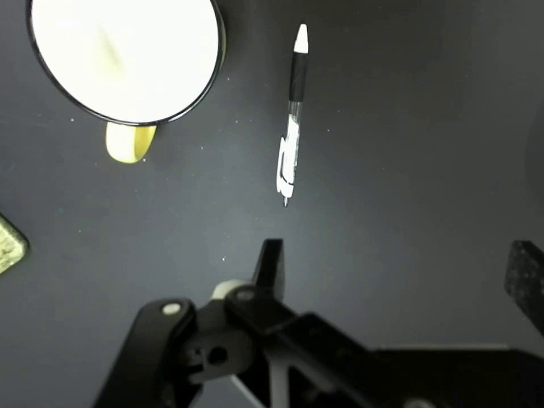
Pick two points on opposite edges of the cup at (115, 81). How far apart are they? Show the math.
Real size ≈ 8.3 cm
Opposite edges: (52, 81), (213, 81)
Apparent size = 213 - 52 = 161 px
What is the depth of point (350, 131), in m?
0.339
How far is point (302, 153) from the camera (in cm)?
34.0
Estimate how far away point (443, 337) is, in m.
0.434
